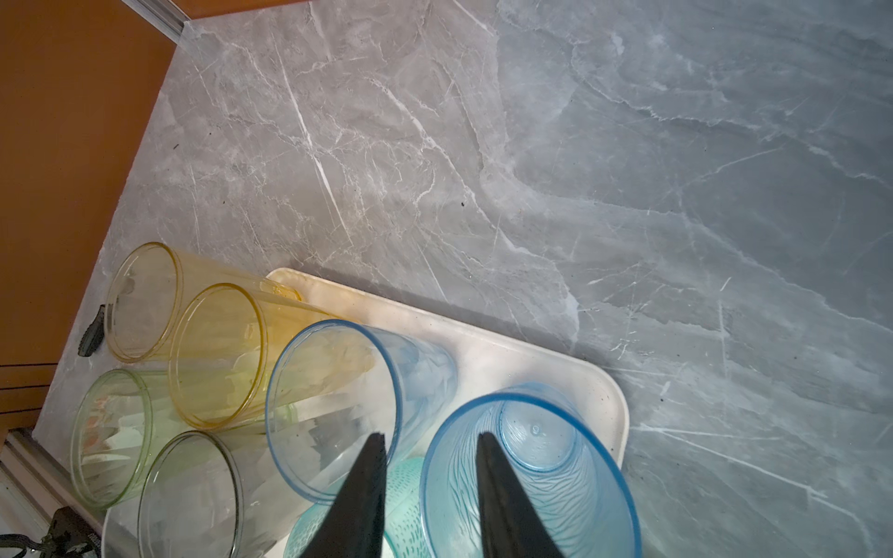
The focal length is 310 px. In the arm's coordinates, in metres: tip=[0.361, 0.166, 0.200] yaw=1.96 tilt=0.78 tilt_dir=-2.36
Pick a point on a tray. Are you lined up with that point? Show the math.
Tray: pixel (497, 361)
Going straight down, the gripper lands at: (468, 420)
Error right in the image ≈ -0.009 m (measured parallel to the ground, though from here the point appears right of the landing spot)
Error up in the image ≈ 0.020 m
Image right, in the arm's axes = (cos(yaw), sin(yaw)) = (cos(1.96), sin(1.96)) = (-0.379, 0.925)
Image up, in the arm's axes = (-sin(yaw), cos(yaw)) = (-0.925, -0.379)
Move = error right · image right + error up · image up = -0.009 · (-0.379, 0.925) + 0.020 · (-0.925, -0.379) = (-0.015, -0.016) m
New position = tip + move = (0.361, 0.166) + (-0.015, -0.016) = (0.346, 0.150) m
Distance to move = √((-0.015)² + (-0.016)²) = 0.022 m
Lined up (within 0.02 m)? 0.022 ≥ 0.02, so no
